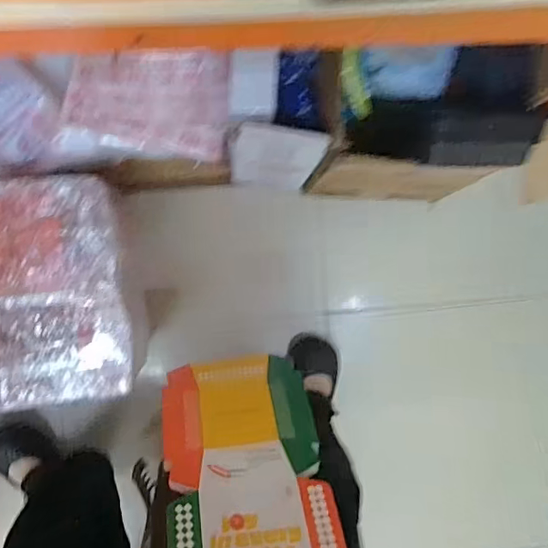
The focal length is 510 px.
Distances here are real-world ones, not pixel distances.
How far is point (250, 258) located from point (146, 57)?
472 mm

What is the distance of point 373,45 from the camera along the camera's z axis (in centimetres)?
80.1

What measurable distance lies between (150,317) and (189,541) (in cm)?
64.5

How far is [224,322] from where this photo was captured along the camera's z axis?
1.165 m

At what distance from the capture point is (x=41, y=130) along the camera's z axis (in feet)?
2.679

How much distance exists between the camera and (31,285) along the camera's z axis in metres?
0.713

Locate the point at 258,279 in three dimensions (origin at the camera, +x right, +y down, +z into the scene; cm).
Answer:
(-3.9, 1.4, 116.2)

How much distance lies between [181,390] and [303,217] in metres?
0.596

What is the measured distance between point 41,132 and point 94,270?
10.96 inches

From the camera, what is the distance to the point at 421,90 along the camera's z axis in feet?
2.714

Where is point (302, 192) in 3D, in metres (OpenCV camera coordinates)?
(0.049, -0.146, 0.927)

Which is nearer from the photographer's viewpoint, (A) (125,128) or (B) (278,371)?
(B) (278,371)

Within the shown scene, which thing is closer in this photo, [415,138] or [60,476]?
[415,138]

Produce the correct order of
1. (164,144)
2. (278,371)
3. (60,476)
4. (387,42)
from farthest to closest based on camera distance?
1. (60,476)
2. (164,144)
3. (387,42)
4. (278,371)

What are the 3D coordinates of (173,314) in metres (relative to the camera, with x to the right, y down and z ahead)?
(-0.228, 0.092, 1.115)

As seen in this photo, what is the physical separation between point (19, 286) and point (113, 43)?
1.419 feet

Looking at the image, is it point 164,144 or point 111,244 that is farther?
point 164,144

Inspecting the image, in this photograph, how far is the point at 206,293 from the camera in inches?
44.82

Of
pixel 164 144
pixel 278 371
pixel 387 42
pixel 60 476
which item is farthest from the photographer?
pixel 60 476

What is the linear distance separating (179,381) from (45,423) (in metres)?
0.578

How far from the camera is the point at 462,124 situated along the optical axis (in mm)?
821

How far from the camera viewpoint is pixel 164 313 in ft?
3.629

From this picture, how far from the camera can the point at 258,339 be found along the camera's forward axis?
1.187 meters
